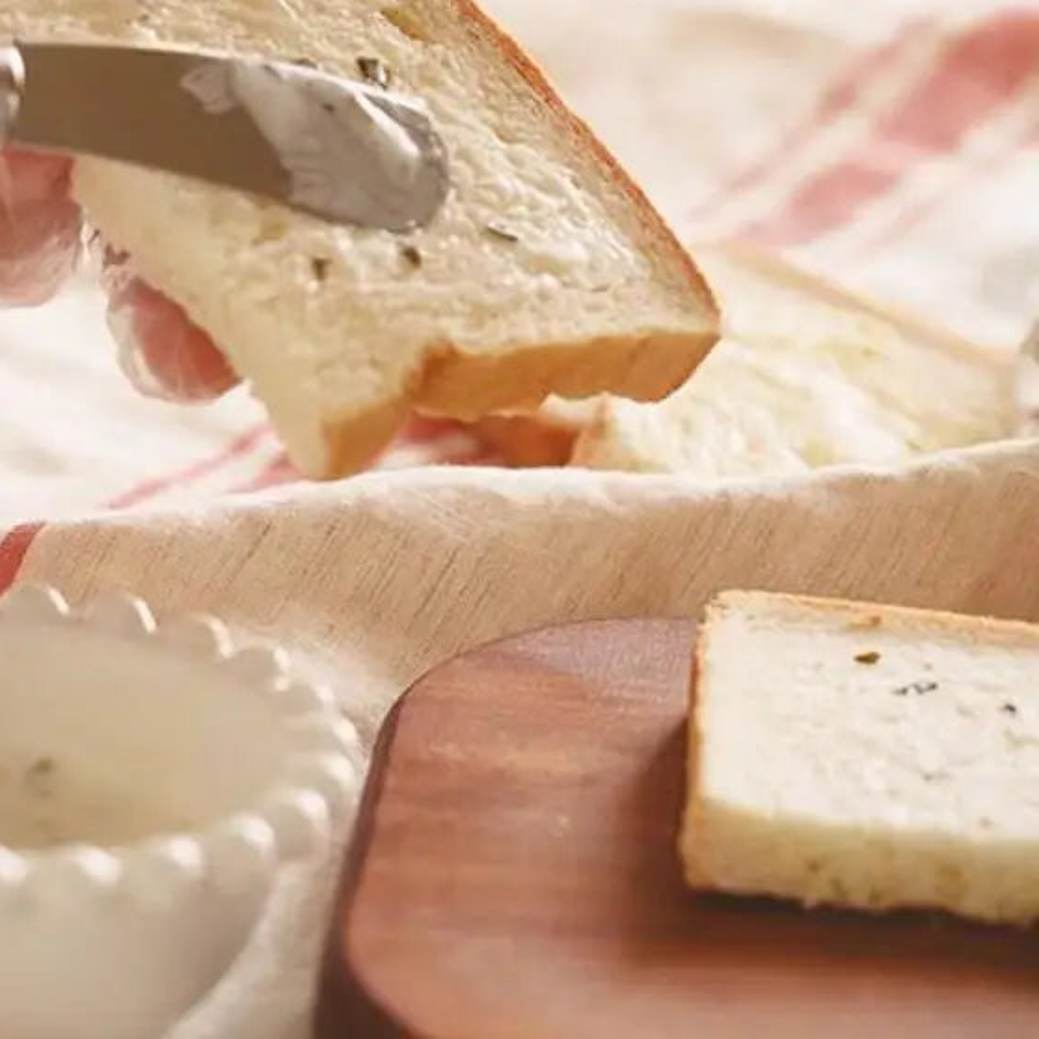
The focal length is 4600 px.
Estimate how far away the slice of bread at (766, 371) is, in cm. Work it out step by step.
Endpoints: (481, 425), (1020, 425)
Physical size: about 9.9 cm
Size in the image = 1020 - 481 = 539 px
Depth = focal length * physical size / size in the image = 4600 * 9.9 / 539 = 84.5 cm
